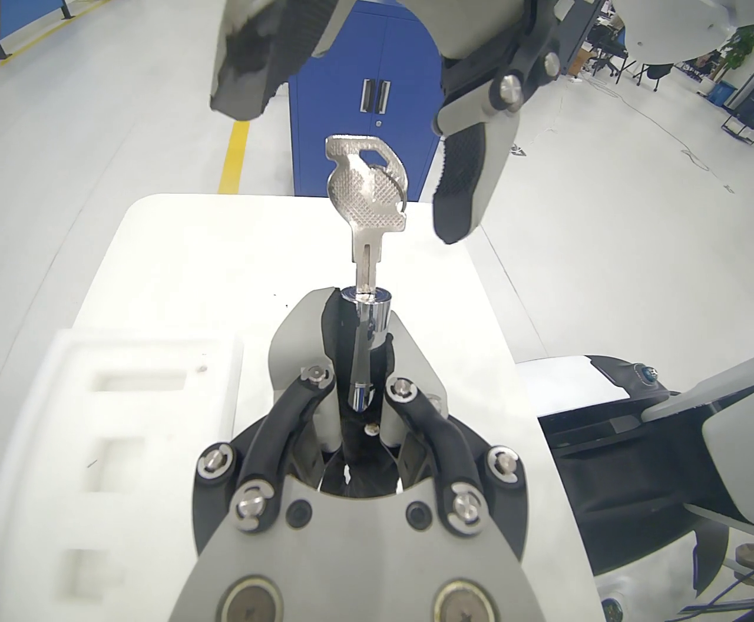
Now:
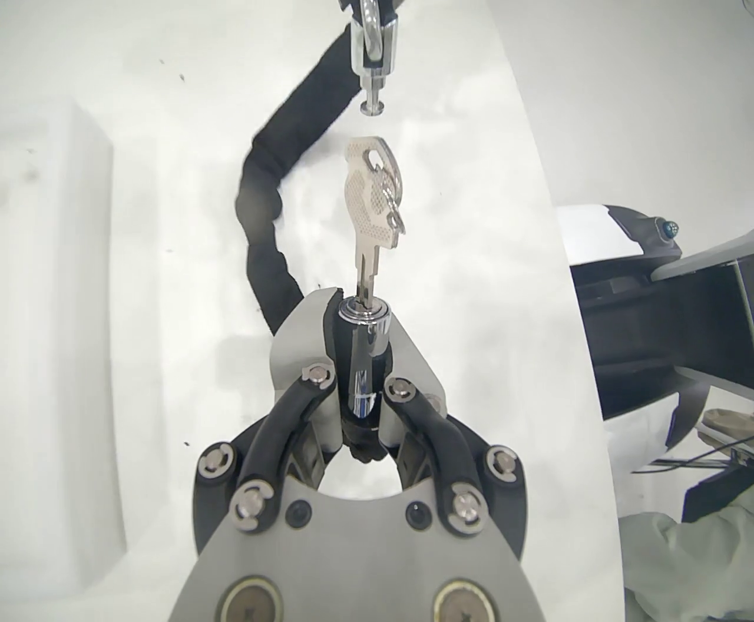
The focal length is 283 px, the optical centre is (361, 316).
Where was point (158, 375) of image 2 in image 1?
hidden
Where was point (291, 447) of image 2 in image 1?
on the gripper
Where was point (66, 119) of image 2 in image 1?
[229, 335]
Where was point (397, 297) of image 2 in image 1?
hidden
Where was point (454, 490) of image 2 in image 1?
on the gripper
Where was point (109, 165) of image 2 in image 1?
[242, 357]
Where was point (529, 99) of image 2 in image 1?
[514, 266]
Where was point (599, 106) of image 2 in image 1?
[574, 266]
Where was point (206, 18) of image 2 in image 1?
[301, 267]
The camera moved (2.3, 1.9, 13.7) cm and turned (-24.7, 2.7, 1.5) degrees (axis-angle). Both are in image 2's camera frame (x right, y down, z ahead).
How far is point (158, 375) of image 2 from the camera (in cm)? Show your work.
Same point in image 1: hidden, so can't triangulate
Depth by eye ≈ 18.4 cm
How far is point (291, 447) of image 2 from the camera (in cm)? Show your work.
Same point in image 1: it moves with the camera, so can't triangulate
Depth by eye ≈ 7.2 cm
